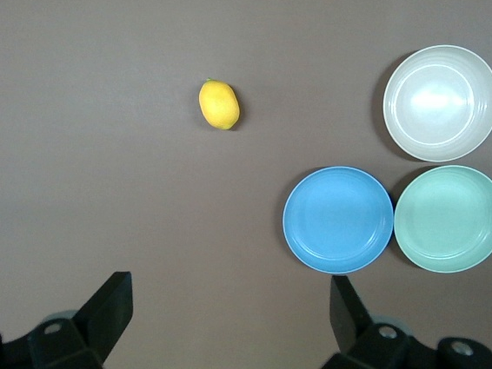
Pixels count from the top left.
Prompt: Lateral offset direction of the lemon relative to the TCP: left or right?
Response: left

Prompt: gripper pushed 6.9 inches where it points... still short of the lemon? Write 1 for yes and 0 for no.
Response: 1

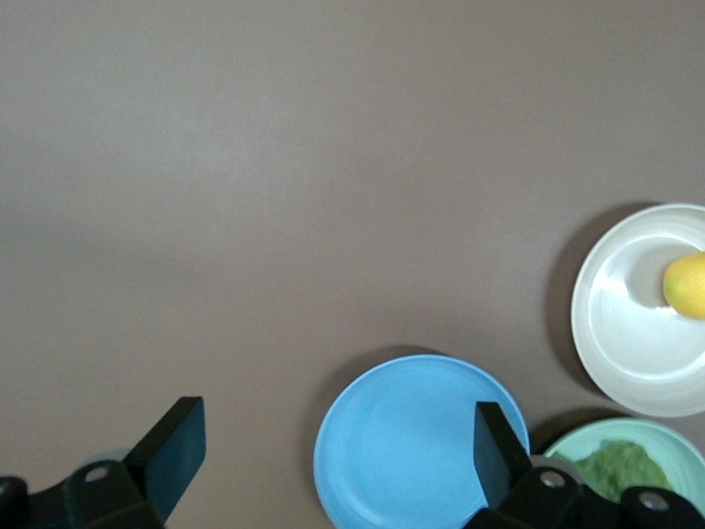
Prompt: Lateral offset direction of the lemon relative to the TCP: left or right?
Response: right

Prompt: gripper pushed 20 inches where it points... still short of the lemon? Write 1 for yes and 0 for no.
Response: 0

